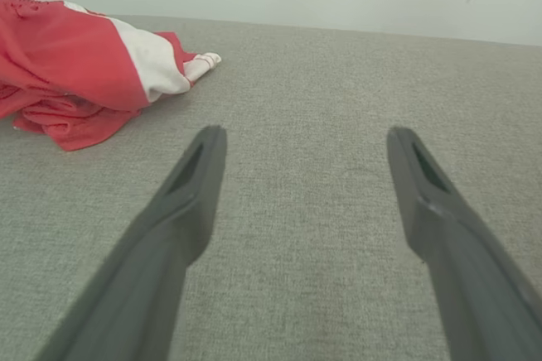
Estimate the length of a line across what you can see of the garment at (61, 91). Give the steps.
Physical span ~ 8.8 cm
Opposite edges: (48, 135), (86, 10)
Span in pixels = sqrt((86 - 48)**2 + (135 - 10)**2) = 131 px
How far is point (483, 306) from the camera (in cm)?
6.6
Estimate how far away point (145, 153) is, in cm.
25.5
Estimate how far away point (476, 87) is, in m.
0.336
